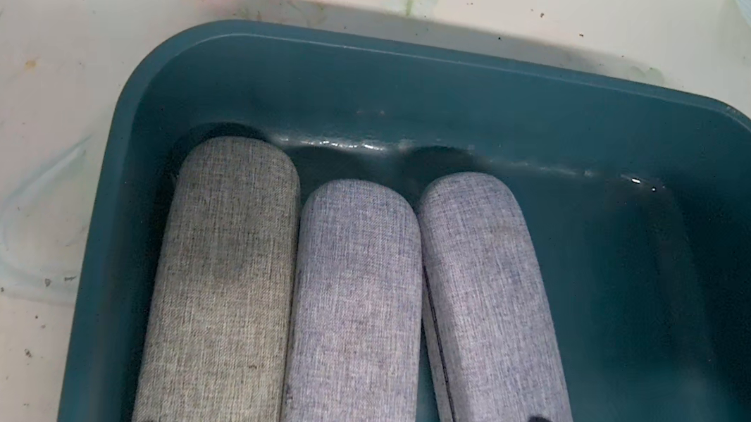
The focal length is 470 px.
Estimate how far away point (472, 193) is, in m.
0.241
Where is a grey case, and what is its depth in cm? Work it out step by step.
Pixel: (499, 384)
Endpoints: (432, 372), (557, 348)
Size in the image = √((557 − 432)² + (372 − 348)²) = 127 px
Actual size ≈ 6.2 cm
Depth = focal length × actual size / size in the image = 470 × 6.2 / 127 = 22.9 cm
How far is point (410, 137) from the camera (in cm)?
27.8
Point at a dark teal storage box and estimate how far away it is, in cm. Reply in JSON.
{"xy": [720, 419], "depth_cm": 26.8}
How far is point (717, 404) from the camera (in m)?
0.271
